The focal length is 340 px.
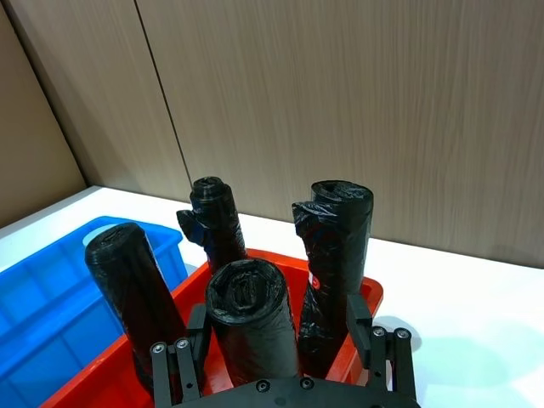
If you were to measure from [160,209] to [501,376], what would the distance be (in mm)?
583

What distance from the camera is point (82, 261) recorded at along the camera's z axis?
1.570ft

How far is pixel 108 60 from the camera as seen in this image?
0.60 metres

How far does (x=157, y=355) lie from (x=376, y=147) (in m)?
0.34

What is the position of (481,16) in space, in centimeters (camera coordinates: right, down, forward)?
(18.4, -16.4, 29.0)

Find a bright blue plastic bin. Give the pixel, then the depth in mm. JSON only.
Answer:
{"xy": [52, 297], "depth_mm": 446}

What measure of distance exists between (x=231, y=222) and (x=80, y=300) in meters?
0.29

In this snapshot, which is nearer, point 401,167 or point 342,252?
point 342,252

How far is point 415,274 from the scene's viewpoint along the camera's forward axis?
39.0cm

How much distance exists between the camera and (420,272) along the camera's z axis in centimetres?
39.1

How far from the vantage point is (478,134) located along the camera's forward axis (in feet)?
1.10

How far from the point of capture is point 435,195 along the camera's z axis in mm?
389

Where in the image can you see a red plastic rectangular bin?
(367, 294)

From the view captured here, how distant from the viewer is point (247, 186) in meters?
0.56

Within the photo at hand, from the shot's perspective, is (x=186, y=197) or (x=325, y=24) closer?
(x=325, y=24)

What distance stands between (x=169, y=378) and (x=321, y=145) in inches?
14.36

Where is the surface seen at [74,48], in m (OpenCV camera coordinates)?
(-0.379, -0.300, 0.640)

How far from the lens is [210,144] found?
0.56 meters

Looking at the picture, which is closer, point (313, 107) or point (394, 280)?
point (394, 280)
